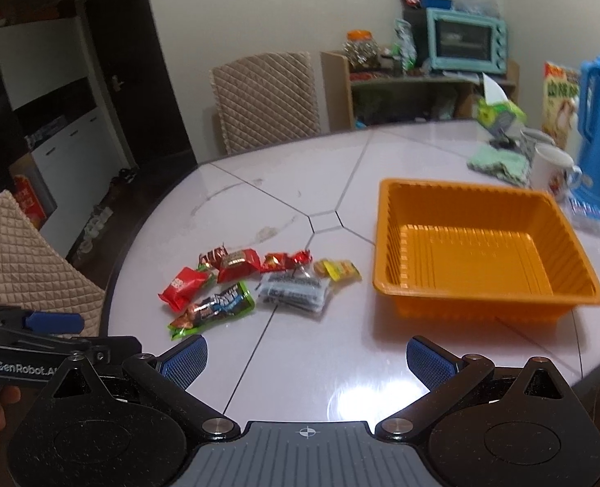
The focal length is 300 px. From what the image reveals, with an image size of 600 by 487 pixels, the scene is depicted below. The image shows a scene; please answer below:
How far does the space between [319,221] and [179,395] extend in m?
0.424

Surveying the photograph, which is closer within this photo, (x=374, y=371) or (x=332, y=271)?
(x=374, y=371)

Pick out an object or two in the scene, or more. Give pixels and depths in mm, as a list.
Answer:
- empty orange tray (483, 259): 360 mm

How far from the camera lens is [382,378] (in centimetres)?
27.2

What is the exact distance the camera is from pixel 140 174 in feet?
9.255

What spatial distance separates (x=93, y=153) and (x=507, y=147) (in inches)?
117.41

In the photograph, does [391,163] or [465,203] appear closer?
[465,203]

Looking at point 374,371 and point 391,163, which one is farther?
point 391,163

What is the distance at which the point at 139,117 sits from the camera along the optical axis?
8.614 ft

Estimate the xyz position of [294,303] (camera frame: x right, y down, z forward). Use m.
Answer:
(-0.007, 0.068, 0.347)

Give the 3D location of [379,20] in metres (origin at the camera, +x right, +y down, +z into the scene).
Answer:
(0.381, -1.121, 1.187)

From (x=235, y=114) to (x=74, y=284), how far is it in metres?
0.930

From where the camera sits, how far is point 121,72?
2.314 m

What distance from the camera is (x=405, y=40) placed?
113.7cm

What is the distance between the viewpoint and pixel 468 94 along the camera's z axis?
112.1 centimetres

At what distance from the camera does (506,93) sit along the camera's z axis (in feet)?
3.744

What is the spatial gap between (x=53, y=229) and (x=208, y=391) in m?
2.165

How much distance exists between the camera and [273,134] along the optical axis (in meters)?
1.299
